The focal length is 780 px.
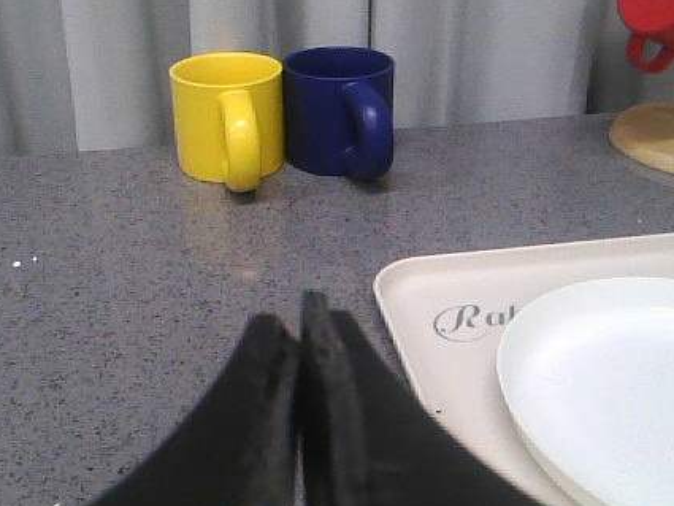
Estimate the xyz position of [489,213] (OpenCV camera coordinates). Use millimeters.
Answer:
(108, -28, 557)

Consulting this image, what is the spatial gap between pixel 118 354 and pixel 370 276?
0.518 ft

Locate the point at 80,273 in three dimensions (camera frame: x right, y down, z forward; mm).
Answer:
(-162, 13, 486)

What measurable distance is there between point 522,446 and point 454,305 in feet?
0.36

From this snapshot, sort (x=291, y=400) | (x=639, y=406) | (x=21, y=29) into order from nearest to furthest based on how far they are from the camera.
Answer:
1. (x=291, y=400)
2. (x=639, y=406)
3. (x=21, y=29)

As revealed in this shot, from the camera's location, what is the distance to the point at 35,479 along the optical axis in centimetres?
34.2

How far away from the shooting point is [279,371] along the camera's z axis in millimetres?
100

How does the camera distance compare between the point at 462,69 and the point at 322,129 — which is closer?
the point at 322,129

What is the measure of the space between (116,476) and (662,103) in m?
0.58

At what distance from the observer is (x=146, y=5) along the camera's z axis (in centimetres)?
63.0

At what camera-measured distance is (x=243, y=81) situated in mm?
623

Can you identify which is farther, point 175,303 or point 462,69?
point 462,69

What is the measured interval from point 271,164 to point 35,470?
1.055ft

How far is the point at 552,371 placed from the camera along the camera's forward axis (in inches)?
15.83

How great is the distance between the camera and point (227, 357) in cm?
41.5

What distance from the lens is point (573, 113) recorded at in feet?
2.36

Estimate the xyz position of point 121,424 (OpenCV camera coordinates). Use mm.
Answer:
(-102, 80, 371)

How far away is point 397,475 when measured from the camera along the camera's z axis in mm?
75

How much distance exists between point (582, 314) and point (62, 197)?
1.243ft

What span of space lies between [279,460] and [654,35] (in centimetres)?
54.3

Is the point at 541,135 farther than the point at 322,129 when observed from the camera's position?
Yes

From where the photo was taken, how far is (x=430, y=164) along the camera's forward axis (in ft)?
2.07

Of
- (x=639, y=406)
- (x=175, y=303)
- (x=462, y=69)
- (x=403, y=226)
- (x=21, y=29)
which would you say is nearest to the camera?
(x=639, y=406)
